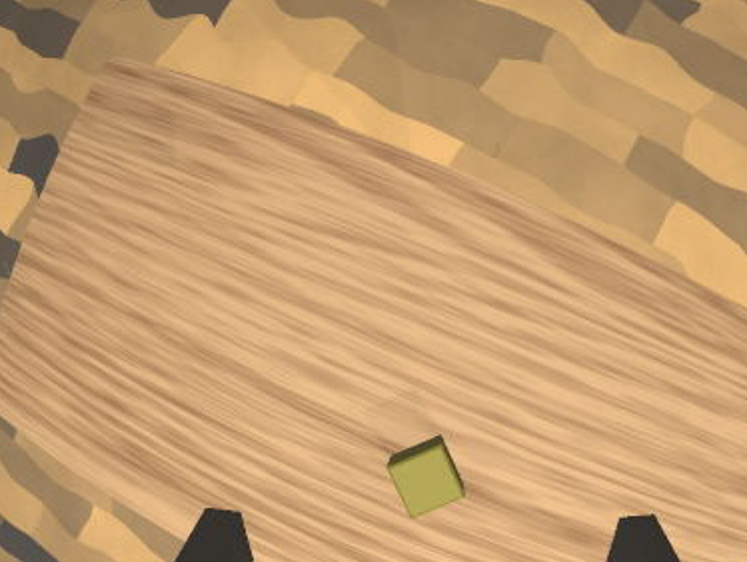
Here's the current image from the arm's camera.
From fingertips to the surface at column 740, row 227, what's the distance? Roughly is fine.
25 centimetres
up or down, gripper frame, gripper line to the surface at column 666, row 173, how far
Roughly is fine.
up: 7 centimetres
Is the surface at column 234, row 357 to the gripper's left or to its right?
left
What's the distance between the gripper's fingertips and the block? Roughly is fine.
11 centimetres
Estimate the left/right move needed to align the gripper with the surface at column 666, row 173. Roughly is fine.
right: 13 centimetres
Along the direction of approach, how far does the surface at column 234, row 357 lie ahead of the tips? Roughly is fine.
15 centimetres
